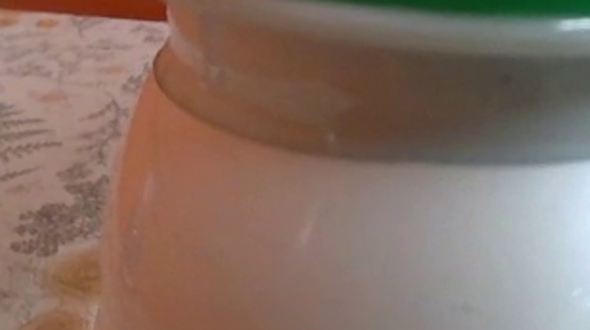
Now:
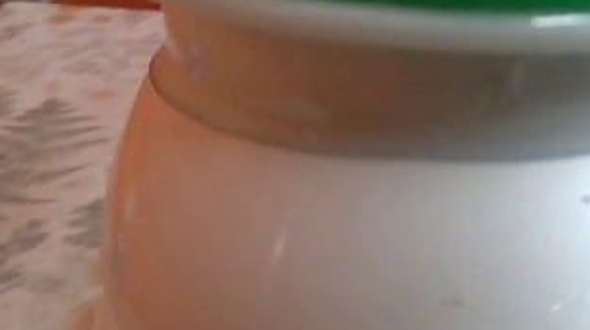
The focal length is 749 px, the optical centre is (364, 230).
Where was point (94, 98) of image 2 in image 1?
[41, 101]
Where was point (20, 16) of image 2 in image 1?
out of view
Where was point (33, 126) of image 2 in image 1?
out of view
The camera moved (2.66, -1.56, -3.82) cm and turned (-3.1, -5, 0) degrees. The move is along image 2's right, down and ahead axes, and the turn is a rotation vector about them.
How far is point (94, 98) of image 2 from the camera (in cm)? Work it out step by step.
Match in image 1: (41, 101)
Lens distortion: small
Corrected for the turn = (41, 101) rotated by (3.1, 5, 0) degrees = (113, 64)
Disparity in y = 64 - 98 = -34 px
Pixels from centre = 64 - 230 = -166 px
Depth = (focal length · move down - pixels from centre · move ahead) / disparity = (749 · (-1.56) - (-166) · (-3.82)) / (-34) = (-1168.44 - 634.12) / (-34) = -1802.56 / (-34) = 53.0 cm
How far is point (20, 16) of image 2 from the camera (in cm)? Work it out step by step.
Match in image 1: out of view, so can't triangulate
Estimated depth ≈ 67.3 cm
